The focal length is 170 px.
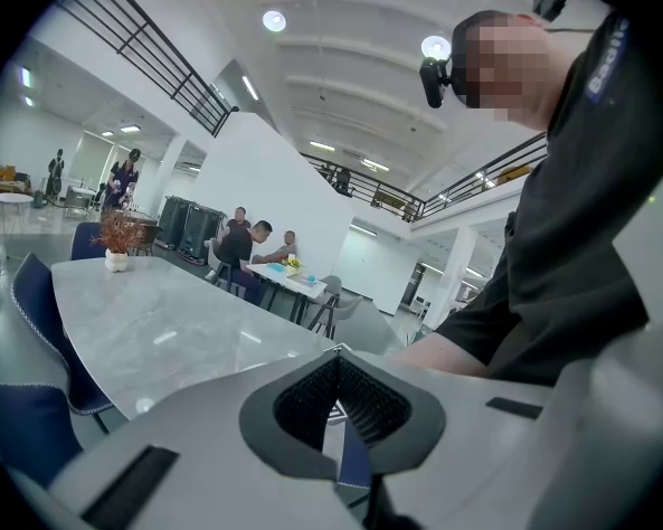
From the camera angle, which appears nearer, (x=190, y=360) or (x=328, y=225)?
(x=190, y=360)

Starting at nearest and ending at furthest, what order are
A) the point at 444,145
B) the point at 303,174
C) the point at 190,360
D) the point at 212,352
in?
1. the point at 190,360
2. the point at 212,352
3. the point at 303,174
4. the point at 444,145

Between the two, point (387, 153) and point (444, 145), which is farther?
point (387, 153)

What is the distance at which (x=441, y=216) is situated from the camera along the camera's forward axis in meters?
2.948

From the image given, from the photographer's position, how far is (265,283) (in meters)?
1.566

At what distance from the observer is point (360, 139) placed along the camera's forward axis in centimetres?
588.5

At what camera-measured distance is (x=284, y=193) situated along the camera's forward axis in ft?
10.272

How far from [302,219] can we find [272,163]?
1.446 meters

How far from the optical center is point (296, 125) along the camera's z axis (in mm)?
6191

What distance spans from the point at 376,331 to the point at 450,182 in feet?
19.046

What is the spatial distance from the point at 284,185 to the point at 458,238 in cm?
330.6

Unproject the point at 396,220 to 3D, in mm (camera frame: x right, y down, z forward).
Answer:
(1793, -1231, 4420)

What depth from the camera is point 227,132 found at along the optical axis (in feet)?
10.398

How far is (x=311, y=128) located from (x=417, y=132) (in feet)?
14.216

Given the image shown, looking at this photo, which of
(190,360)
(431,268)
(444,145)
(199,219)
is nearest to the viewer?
(190,360)

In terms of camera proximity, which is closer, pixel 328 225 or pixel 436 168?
pixel 328 225

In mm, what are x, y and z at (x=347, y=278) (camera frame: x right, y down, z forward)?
(527, 473, 5640)

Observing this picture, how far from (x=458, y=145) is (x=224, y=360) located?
18.340 feet

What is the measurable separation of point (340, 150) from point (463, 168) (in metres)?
5.119

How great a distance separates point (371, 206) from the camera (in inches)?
176.69

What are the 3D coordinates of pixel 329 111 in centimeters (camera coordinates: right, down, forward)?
(-10.8, -560.5, 489.8)

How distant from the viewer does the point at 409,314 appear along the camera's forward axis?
226.17 inches

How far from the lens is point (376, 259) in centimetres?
559.4
